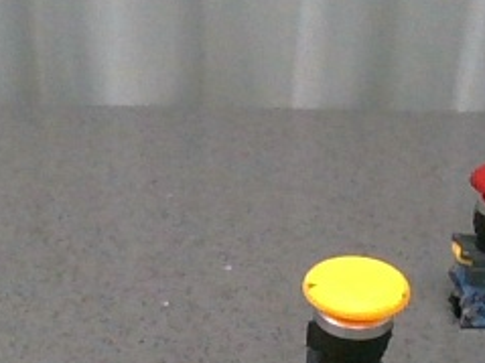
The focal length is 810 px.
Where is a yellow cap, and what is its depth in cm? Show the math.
Position in the image: (348, 288)
Opposite edges: (303, 289), (408, 289)
Size in pixels = 408 - 303 = 105 px
True size: about 3.8 cm
Depth = focal length * true size / size in pixels = 810 * 3.8 / 105 = 29.3 cm
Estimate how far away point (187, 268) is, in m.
0.46
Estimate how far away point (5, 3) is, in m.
0.70
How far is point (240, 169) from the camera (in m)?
0.59
